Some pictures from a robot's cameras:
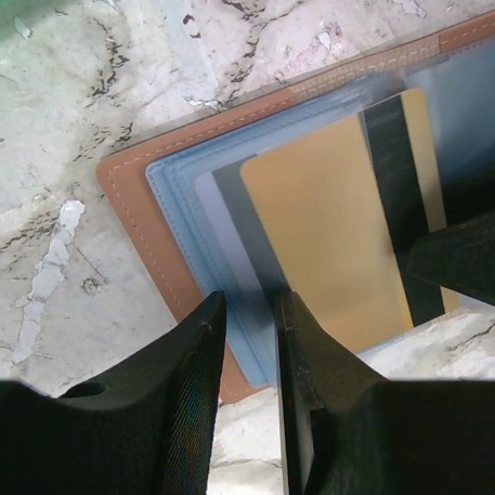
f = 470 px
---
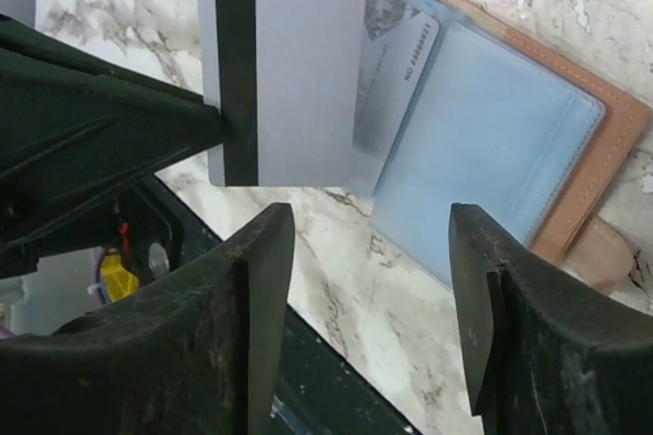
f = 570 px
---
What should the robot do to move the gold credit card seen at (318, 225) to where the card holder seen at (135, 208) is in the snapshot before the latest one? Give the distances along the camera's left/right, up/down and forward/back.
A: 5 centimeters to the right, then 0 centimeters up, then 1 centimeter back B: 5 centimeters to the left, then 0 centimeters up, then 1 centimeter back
B: 5 centimeters to the left, then 0 centimeters up, then 1 centimeter back
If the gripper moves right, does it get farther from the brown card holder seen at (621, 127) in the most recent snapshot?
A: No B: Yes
A: No
